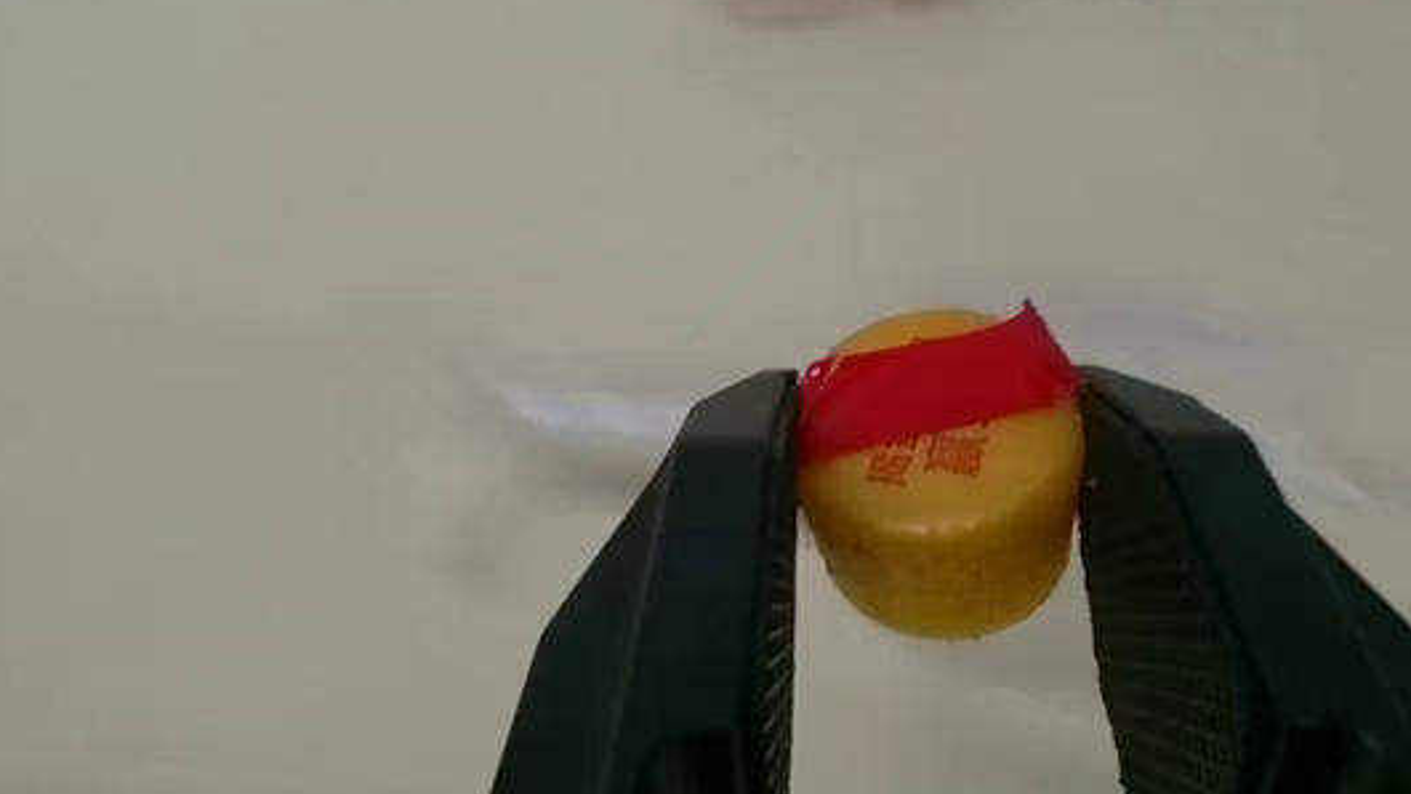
Would the yellow cap go between two walls 4 centimetres apart?

Yes

Along the viewing direction, how far away is the yellow cap?

Roughly 8.4 centimetres

